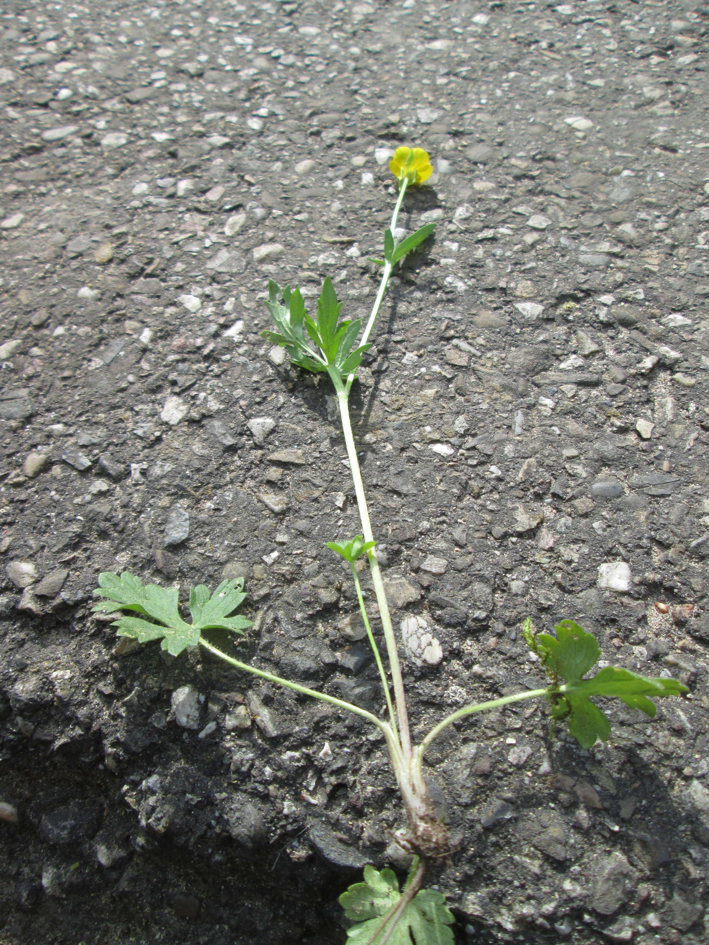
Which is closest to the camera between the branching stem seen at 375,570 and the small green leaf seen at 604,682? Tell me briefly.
That's the small green leaf.
